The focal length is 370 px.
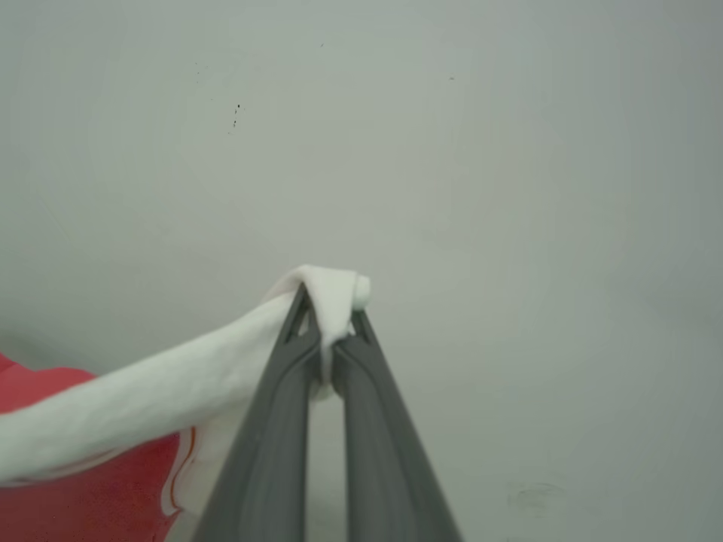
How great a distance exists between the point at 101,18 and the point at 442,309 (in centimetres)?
76.3

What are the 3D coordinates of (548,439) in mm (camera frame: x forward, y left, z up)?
(583, -283, -257)

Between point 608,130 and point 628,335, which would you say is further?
point 628,335

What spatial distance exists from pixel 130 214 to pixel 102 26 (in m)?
0.330

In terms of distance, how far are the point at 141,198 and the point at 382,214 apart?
0.440 meters

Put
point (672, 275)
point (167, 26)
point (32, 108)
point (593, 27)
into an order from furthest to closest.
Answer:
point (32, 108) → point (167, 26) → point (672, 275) → point (593, 27)

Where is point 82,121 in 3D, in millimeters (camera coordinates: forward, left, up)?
(622, 520, 280)

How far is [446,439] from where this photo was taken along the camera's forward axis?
0.610 meters

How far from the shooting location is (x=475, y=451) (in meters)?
0.605

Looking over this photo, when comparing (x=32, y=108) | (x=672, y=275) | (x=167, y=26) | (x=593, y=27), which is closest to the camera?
(x=593, y=27)

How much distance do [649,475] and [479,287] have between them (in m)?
0.377

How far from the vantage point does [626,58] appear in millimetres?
464

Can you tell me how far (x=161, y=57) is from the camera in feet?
1.876

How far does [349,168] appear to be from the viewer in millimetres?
555

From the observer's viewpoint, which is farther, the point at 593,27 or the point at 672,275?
the point at 672,275

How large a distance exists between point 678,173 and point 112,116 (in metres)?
0.867

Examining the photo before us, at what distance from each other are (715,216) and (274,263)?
605 millimetres

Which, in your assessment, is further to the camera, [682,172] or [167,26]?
[167,26]

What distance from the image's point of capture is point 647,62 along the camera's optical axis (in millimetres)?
461

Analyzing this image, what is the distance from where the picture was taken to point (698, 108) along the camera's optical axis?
18.20 inches

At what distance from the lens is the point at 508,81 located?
0.493m

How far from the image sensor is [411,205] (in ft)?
1.806

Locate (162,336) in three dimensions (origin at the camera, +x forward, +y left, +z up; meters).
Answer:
(0.670, 0.382, -0.125)
